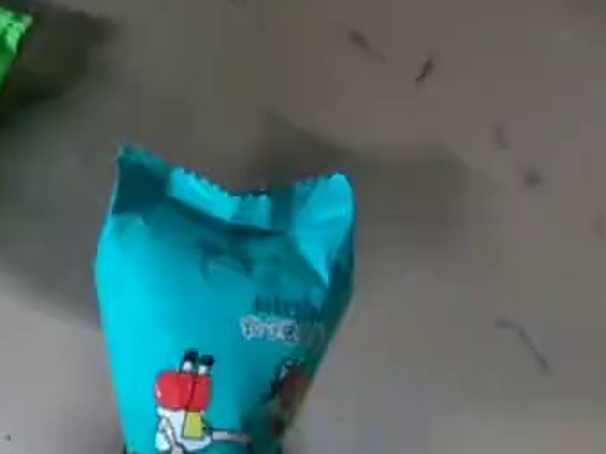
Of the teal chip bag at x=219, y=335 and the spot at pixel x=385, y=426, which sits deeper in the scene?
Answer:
the spot at pixel x=385, y=426
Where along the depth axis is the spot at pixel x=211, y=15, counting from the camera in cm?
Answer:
about 18.4cm
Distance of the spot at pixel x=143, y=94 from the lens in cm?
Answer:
about 18.0cm
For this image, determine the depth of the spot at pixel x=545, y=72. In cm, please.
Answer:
about 20.1cm
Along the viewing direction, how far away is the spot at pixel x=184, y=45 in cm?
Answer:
about 18.2cm
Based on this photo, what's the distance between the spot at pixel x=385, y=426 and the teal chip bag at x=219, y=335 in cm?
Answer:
about 9.3cm
